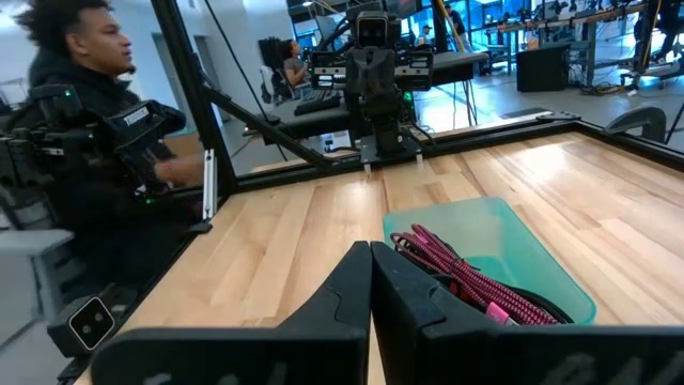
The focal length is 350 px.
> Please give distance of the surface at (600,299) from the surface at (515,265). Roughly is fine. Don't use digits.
Eight centimetres
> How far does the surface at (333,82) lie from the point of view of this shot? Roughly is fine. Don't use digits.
Fifty-four centimetres
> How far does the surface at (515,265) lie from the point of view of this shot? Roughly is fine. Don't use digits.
Thirty-five centimetres
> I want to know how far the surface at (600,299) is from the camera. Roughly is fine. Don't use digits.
Thirty centimetres
